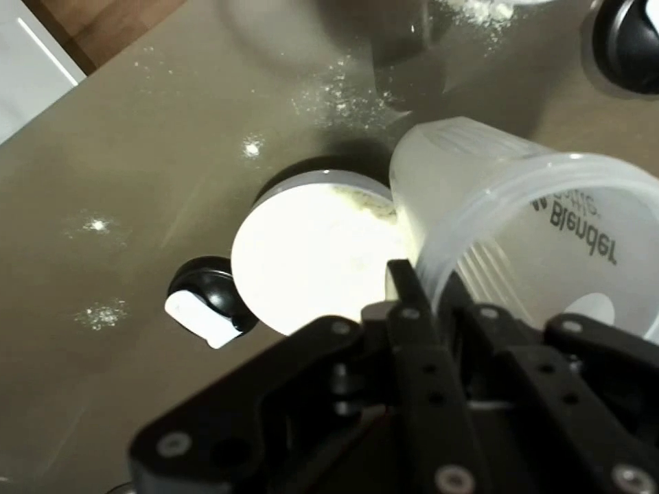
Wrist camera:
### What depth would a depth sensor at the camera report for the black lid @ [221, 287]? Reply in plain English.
Estimated at 48.4 centimetres.

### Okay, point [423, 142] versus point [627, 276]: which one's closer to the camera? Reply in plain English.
I'd say point [627, 276].

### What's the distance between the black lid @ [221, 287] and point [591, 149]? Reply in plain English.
It's about 35.4 centimetres.

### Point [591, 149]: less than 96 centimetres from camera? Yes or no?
yes

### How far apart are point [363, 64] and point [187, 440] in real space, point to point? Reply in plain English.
~36.1 centimetres

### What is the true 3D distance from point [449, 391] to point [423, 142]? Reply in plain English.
I'd say 19.5 centimetres.

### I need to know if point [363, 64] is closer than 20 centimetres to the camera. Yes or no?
no

